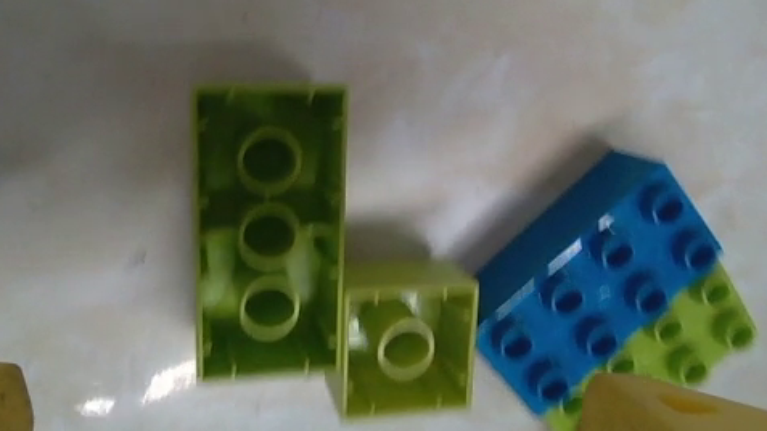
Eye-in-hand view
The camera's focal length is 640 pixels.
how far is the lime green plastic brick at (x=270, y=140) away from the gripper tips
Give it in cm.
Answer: About 5.5 cm.
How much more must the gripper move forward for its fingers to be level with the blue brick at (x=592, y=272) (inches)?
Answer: About 2.2 in.
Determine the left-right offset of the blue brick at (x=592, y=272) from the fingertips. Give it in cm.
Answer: Right: 6.9 cm.
